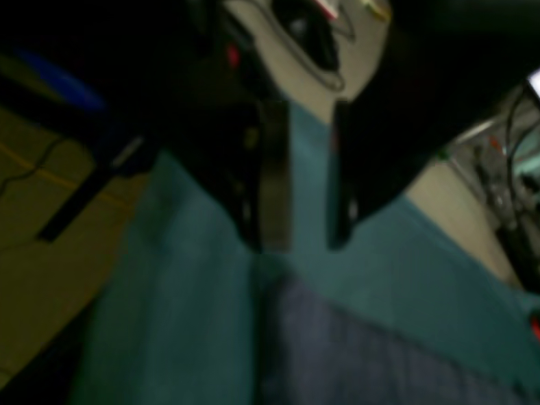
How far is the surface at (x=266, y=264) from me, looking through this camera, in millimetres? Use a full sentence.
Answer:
From the viewpoint of this photo, the surface at (x=266, y=264) is 195 mm away.
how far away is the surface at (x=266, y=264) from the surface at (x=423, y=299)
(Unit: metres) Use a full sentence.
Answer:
The distance separating the surface at (x=423, y=299) and the surface at (x=266, y=264) is roughly 0.198 m.
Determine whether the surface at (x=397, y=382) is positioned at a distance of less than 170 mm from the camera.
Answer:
Nope.
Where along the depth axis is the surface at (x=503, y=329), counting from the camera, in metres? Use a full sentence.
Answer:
In camera coordinates, the surface at (x=503, y=329) has a depth of 0.436 m.
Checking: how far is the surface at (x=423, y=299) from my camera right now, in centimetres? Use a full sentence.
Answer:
The surface at (x=423, y=299) appears at a camera distance of 31.9 cm.
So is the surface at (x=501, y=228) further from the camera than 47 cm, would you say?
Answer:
Yep.
